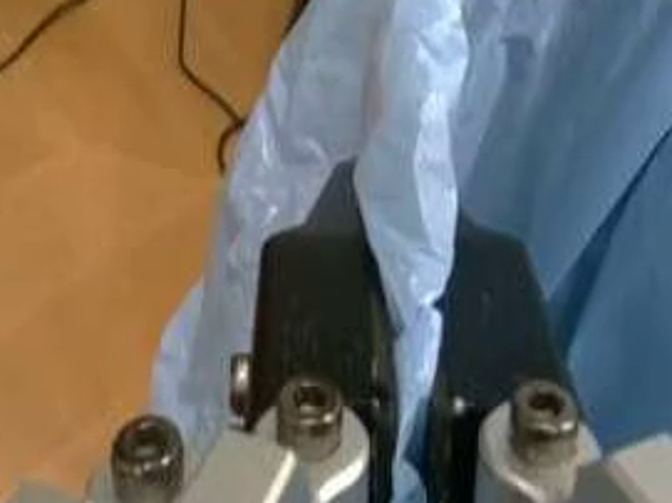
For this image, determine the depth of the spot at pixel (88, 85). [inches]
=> 43.6
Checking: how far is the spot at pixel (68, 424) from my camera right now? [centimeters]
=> 90.9
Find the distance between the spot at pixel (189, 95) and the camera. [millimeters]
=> 1152
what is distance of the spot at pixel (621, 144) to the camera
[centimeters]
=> 17.2
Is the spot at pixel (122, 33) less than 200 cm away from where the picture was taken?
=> yes
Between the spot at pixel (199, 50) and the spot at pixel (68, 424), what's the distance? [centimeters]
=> 48.0
